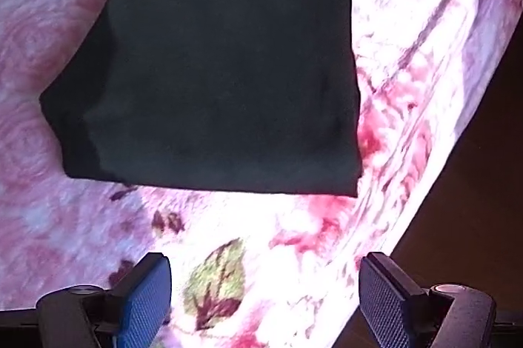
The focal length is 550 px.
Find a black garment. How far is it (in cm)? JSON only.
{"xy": [213, 75], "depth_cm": 47.7}
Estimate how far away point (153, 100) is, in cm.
47.3
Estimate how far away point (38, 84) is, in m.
0.543
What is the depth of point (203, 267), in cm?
43.7
